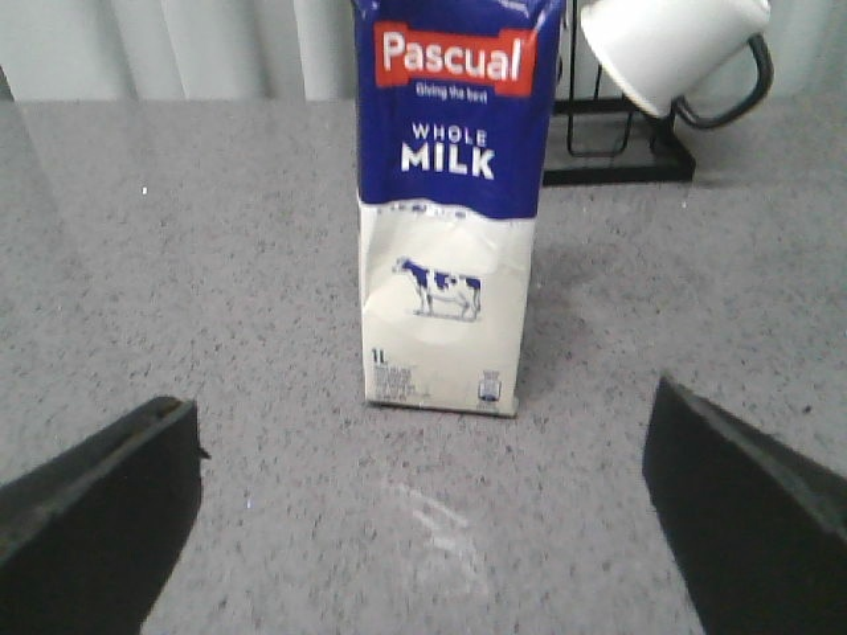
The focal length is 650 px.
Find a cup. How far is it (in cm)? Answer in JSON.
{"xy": [657, 46], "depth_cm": 41.1}
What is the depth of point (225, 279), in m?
0.41
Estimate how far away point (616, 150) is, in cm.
53.4
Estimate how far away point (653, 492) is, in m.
0.10
